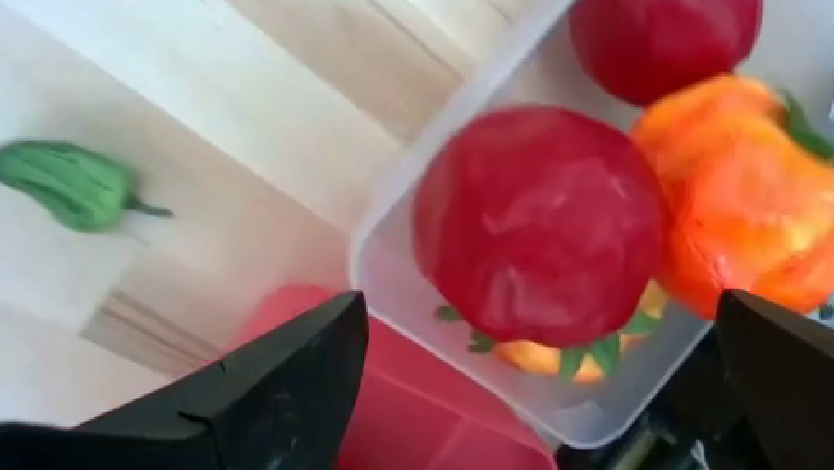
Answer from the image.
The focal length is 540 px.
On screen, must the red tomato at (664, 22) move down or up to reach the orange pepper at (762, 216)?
down

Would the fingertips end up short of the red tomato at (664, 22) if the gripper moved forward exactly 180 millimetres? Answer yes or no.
no

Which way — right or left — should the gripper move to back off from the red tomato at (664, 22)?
left

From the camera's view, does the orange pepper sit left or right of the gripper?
right

